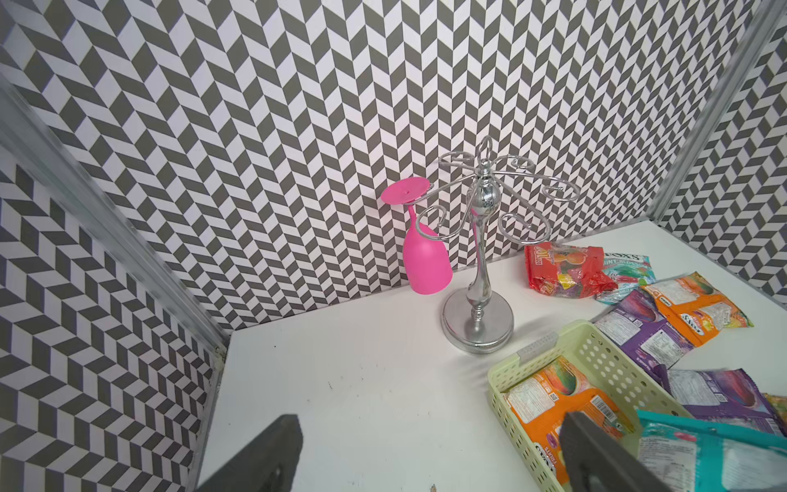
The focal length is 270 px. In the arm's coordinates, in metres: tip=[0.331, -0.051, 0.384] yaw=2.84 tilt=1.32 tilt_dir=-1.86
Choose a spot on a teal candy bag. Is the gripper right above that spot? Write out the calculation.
Teal candy bag: at (703, 456)
Where the gripper would land: below the picture
Offset right in the picture ~ 0.317 m
Offset up in the picture ~ 0.064 m
Picture right, in the arm's axes = (cos(yaw), sin(yaw)) = (cos(2.84), sin(2.84)) = (-0.955, 0.297)
Picture up, in the arm's axes = (-sin(yaw), cos(yaw)) = (-0.297, -0.955)
Move = offset right * picture right + offset up * picture up = 0.317 * (-0.955, 0.297) + 0.064 * (-0.297, -0.955) = (-0.322, 0.033) m
New position = tip + move = (0.331, -0.051) + (-0.322, 0.033) = (0.009, -0.018) m
Length of the move = sqrt((-0.322)**2 + 0.033**2) = 0.324 m
Lined up (within 0.02 m)? 0.324 >= 0.02, so no
